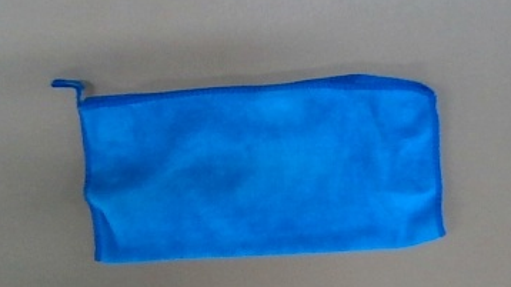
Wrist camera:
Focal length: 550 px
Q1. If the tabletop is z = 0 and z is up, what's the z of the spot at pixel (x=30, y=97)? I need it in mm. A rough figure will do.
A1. around 0 mm

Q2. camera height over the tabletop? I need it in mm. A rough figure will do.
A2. around 435 mm

